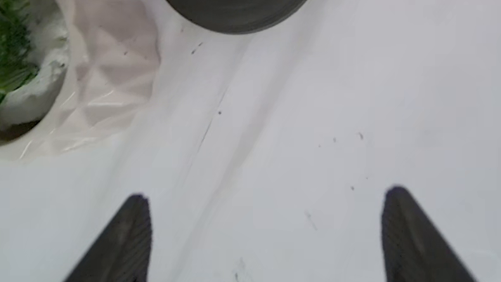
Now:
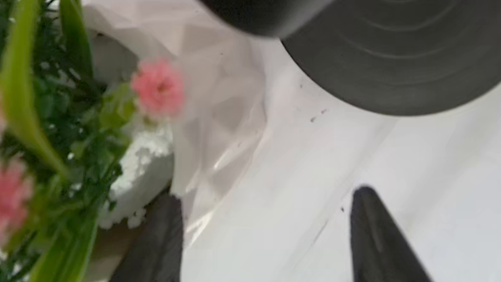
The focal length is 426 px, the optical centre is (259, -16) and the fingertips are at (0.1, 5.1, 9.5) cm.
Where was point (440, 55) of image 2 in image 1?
out of view
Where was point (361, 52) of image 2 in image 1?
out of view
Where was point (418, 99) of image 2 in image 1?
[258, 16]
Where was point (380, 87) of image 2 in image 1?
[231, 12]
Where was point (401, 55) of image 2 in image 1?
out of view
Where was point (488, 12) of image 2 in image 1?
out of view
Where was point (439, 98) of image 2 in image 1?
[272, 13]
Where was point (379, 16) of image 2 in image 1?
out of view
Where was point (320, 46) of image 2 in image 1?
out of view
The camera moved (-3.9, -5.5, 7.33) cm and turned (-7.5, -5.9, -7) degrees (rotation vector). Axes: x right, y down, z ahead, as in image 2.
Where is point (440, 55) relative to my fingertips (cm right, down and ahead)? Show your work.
Same point in image 1: out of view, so can't triangulate
Estimated depth ≈ 16.1 cm
Right of the camera ≈ 6.9 cm
Down from the camera ≈ 2.5 cm
Offset = (right, down, depth) - fingertips = (6.9, 2.5, 16.1) - (0.1, 5.1, 9.5) = (6.8, -2.6, 6.6) cm
Between the fingers? no
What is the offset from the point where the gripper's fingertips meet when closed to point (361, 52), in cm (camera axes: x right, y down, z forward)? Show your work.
Same point in image 1: out of view, so can't triangulate
Estimated depth ≈ 16.8 cm
Right of the camera ≈ 4.1 cm
Down from the camera ≈ 2.5 cm
Offset = (right, down, depth) - fingertips = (4.1, 2.5, 16.8) - (0.1, 5.1, 9.5) = (4.0, -2.6, 7.3) cm
Between the fingers? no
